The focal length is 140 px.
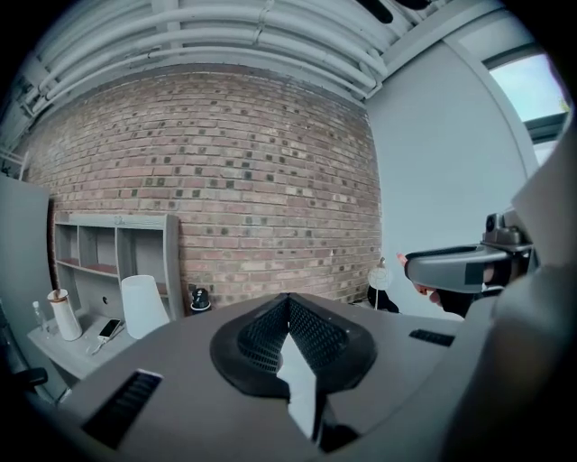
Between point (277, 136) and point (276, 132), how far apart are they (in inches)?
1.29

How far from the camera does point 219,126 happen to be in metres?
0.59

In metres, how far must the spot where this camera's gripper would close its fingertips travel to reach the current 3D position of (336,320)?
0.06

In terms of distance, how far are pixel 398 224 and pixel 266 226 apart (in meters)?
0.97

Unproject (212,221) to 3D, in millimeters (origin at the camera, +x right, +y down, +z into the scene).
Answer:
(-353, -35, 597)

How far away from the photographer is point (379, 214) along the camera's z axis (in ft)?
3.24

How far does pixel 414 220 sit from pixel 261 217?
3.385ft

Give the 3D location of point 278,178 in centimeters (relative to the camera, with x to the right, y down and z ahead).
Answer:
(-4.8, -27.3, 70.7)

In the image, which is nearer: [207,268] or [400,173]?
[207,268]

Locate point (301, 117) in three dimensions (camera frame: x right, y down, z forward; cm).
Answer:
(9.7, -74.5, 76.1)

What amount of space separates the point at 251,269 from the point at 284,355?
422 mm

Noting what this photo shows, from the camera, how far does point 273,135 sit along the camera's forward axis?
0.70 m

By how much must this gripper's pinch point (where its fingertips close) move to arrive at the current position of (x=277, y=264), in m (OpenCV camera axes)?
(-0.060, 0.136, 0.591)

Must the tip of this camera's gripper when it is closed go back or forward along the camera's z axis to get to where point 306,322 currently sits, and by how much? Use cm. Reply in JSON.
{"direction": "back", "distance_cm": 3.6}

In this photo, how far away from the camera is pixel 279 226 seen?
70.7 cm

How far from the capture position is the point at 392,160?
34.66 inches

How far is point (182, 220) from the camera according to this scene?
548 mm

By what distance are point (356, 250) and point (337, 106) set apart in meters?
1.20

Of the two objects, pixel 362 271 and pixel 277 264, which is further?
pixel 362 271

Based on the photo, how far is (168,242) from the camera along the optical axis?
43.0 cm

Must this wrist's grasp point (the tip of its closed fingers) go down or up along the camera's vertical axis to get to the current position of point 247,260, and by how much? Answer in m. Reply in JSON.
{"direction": "down", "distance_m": 0.103}

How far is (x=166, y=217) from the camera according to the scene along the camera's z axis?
41.3 cm

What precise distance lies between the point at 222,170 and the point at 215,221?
0.25m

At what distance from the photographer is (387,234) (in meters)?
0.96
